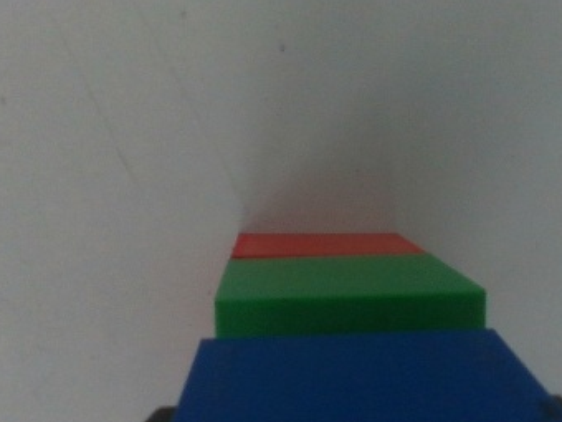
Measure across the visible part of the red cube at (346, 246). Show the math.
Physical size ~ 5.3 cm
Endpoints: (235, 246), (417, 246)
Size in pixels = 417 - 235 = 182 px
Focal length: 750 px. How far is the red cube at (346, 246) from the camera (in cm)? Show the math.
Depth = focal length * physical size / size in pixels = 750 * 5.3 / 182 = 21.8 cm
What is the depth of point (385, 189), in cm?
23.4
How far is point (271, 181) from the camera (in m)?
0.23
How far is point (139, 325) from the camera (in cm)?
23.4
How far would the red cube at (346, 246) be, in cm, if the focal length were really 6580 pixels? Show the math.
Depth = focal length * physical size / size in pixels = 6580 * 5.3 / 182 = 191.6 cm
